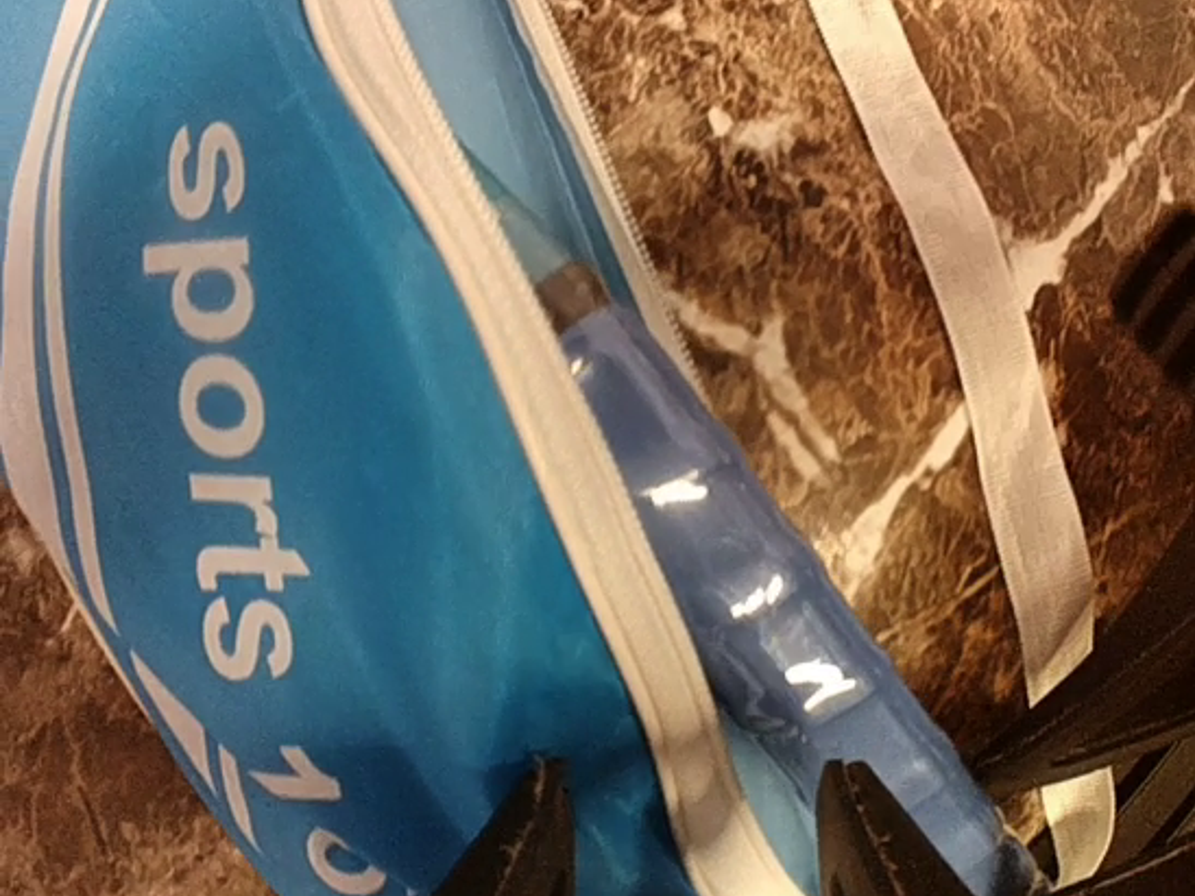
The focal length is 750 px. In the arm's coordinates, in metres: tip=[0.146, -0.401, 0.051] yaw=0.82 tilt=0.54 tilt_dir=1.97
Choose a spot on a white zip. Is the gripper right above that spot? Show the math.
White zip: pixel (738, 879)
Where the gripper would land: (687, 783)
Offset right in the image: about 0.009 m
Offset up in the image: about -0.022 m
Image right, in the arm's axes = (cos(yaw), sin(yaw)) = (cos(0.82), sin(0.82)) = (0.682, 0.731)
Image up, in the arm's axes = (-sin(yaw), cos(yaw)) = (-0.731, 0.682)
Move = offset right * image right + offset up * image up = 0.009 * (0.682, 0.731) + (-0.022) * (-0.731, 0.682) = (0.022, -0.008) m
Goal = tip + move = (0.146, -0.401) + (0.022, -0.008) = (0.168, -0.409) m
Distance to move = sqrt(0.022^2 + (-0.008)^2) = 0.023 m
Lined up (within 0.02 m)? 0.023 >= 0.02, so no
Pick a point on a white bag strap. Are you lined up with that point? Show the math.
White bag strap: pixel (1030, 498)
Where the gripper would land: (687, 783)
Offset right in the image: about 0.084 m
Offset up in the image: about 0.036 m
Image right, in the arm's axes = (cos(yaw), sin(yaw)) = (cos(0.82), sin(0.82)) = (0.682, 0.731)
Image up, in the arm's axes = (-sin(yaw), cos(yaw)) = (-0.731, 0.682)
Move = offset right * image right + offset up * image up = 0.084 * (0.682, 0.731) + 0.036 * (-0.731, 0.682) = (0.031, 0.086) m
Goal = tip + move = (0.146, -0.401) + (0.031, 0.086) = (0.177, -0.315) m
Distance to move = sqrt(0.031^2 + 0.086^2) = 0.091 m
Lined up (within 0.02 m)? 0.091 >= 0.02, so no
